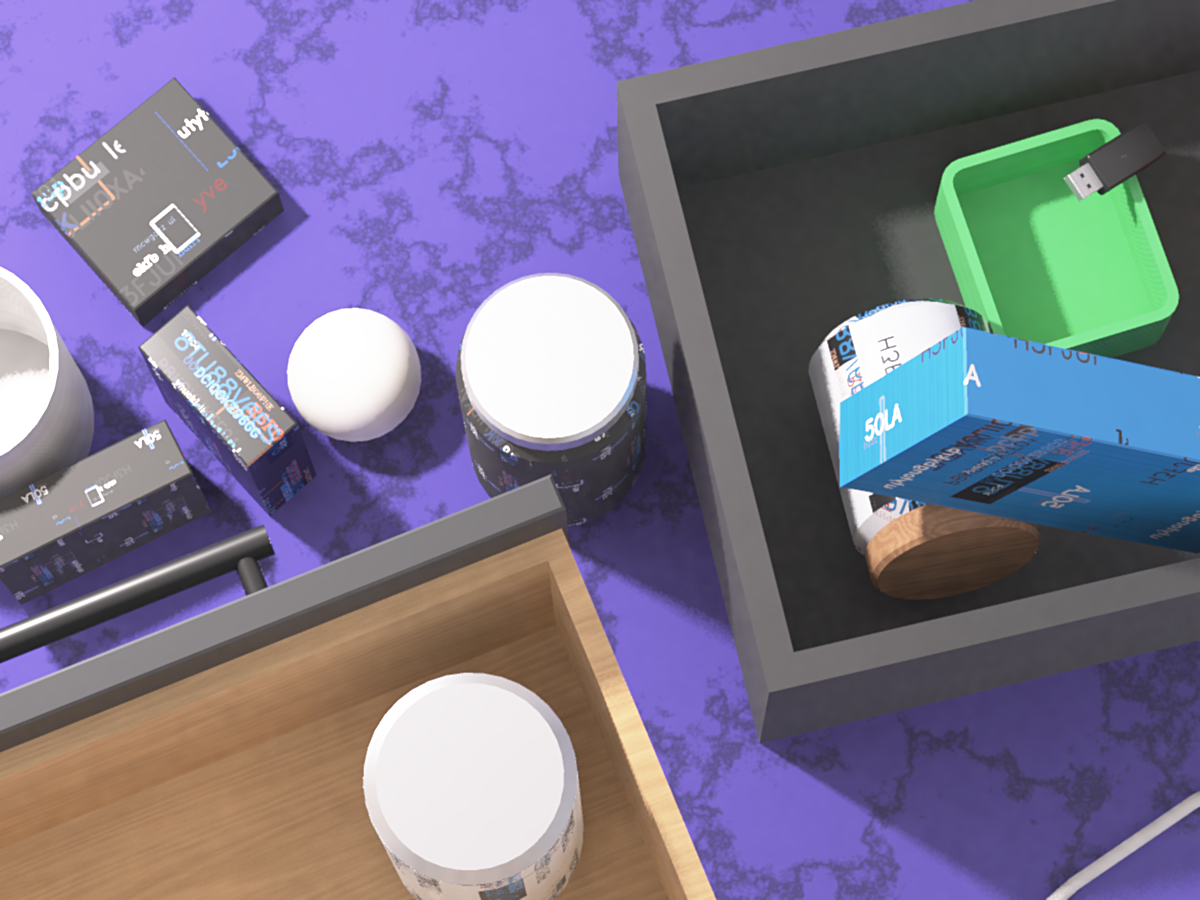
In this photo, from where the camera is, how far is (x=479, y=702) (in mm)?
1114

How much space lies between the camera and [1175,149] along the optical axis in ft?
5.20

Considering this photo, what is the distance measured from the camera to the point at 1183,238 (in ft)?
5.17

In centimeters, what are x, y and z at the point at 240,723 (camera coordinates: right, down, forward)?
(-11.9, 9.0, 119.1)

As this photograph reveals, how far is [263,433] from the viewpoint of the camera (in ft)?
4.82

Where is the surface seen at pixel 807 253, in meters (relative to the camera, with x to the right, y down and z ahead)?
(0.091, -0.086, 1.575)

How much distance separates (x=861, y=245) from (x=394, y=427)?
0.22 m

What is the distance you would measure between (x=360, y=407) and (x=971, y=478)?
0.879 ft

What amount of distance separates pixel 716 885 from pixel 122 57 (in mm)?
452

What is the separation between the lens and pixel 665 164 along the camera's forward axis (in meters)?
1.46

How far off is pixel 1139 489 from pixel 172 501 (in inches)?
15.81

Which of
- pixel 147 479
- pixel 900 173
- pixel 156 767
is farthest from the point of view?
pixel 900 173

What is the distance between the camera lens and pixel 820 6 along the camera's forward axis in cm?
160.7

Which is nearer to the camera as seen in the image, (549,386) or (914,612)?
(549,386)

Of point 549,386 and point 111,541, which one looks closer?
point 549,386

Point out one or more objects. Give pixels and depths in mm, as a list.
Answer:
- plug (1115, 162): 1527 mm
- jar (554, 392): 1418 mm

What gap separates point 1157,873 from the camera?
1510 millimetres

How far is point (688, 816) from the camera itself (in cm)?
151.8
